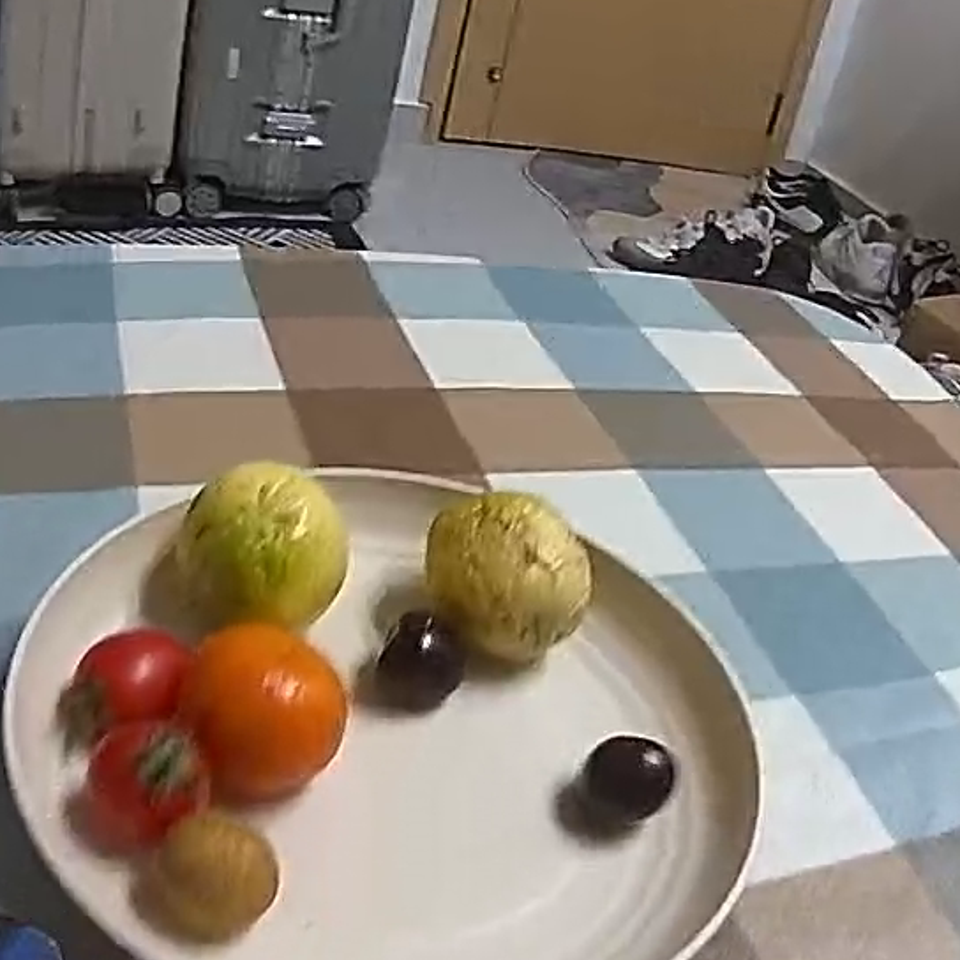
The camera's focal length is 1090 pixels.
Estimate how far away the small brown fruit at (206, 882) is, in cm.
23.7
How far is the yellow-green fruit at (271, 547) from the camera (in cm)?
30.0
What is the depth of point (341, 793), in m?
0.275
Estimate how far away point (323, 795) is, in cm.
27.3
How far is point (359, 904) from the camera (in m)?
0.251
